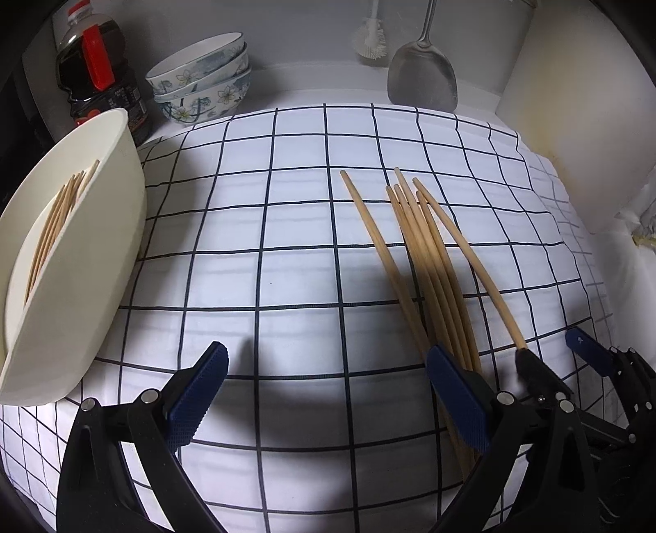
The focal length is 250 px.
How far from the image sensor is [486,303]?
0.471 feet

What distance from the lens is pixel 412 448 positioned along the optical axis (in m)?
0.10

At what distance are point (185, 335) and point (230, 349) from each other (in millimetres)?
31

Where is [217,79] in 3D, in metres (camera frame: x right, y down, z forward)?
(-0.108, -0.190, 0.173)

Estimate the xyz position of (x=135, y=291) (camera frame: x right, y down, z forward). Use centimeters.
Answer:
(-13.4, 1.2, 13.7)

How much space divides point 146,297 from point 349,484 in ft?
0.54

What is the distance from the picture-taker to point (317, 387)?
0.392ft

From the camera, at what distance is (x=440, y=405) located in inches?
4.50

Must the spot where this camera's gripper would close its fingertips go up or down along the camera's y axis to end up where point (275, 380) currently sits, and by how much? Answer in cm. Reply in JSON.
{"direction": "down", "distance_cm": 2.0}

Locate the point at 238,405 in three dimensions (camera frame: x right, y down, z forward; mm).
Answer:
(-47, 68, 113)

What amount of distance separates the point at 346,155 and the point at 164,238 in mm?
162

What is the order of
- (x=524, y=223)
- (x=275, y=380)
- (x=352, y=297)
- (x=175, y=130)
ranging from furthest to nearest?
(x=175, y=130), (x=524, y=223), (x=352, y=297), (x=275, y=380)

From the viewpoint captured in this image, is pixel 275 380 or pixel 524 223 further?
pixel 524 223

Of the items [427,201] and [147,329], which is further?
[427,201]

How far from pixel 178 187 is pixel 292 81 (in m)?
0.23

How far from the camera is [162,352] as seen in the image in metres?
0.12

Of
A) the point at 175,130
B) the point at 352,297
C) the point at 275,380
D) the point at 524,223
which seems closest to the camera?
the point at 275,380

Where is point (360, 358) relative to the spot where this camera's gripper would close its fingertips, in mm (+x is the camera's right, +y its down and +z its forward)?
(17, 9, -3)

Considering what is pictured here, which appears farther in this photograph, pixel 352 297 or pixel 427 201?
pixel 427 201

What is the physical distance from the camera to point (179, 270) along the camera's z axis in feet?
0.48

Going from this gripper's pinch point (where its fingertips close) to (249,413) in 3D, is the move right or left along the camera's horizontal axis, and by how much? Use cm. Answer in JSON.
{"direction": "left", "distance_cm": 4.0}

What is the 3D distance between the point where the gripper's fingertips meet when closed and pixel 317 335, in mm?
6

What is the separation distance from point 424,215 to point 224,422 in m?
0.19

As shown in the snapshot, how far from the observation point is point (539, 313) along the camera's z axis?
5.47 inches

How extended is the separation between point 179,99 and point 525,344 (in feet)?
1.19

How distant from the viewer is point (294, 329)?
0.13 metres

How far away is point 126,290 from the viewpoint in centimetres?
13.7
